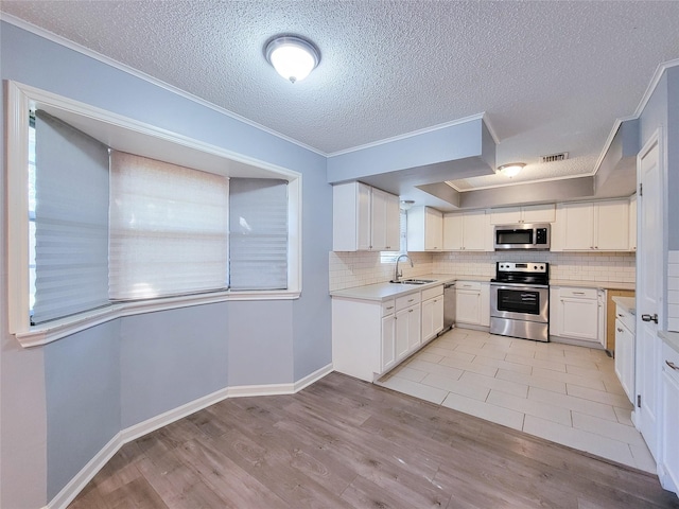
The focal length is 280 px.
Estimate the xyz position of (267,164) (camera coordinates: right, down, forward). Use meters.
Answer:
(-0.65, -0.81, 2.53)

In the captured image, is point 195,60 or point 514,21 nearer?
point 514,21

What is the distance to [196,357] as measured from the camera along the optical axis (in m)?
2.41

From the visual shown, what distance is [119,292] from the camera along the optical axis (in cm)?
207

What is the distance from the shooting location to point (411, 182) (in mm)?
3170

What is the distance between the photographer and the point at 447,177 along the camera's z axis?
2934 mm

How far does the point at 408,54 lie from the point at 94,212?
2228mm

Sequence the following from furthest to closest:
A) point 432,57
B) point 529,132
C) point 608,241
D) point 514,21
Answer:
point 608,241
point 529,132
point 432,57
point 514,21

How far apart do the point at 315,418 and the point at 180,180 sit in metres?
2.29

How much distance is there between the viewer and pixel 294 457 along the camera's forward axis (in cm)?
188

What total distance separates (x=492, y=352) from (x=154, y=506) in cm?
380

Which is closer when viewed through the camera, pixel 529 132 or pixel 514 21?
pixel 514 21

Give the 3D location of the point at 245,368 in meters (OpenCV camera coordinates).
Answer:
(-0.89, 1.09, 2.67)

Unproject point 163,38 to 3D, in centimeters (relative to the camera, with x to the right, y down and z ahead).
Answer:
(-92, -113, 147)

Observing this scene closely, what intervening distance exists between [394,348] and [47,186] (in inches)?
121

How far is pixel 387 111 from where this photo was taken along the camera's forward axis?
221 cm

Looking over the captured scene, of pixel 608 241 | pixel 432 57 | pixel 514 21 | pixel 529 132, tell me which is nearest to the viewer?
pixel 514 21

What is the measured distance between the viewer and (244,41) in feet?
4.83

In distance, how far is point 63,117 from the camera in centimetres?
157

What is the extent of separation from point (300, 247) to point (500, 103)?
6.64ft

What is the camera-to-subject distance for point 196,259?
2.49 meters

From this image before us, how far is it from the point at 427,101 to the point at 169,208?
7.15 ft

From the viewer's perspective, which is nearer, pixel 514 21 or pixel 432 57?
pixel 514 21
